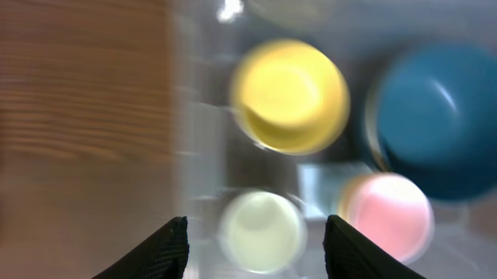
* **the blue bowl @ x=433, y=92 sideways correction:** right by 23.3 cm
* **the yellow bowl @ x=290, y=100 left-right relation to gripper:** right
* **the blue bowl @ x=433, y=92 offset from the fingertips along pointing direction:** 24.1 cm
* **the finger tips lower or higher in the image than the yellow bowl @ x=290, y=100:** lower
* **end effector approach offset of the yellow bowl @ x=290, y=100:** 23.4 cm
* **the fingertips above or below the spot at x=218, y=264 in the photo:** above
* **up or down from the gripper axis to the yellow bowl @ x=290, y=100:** down
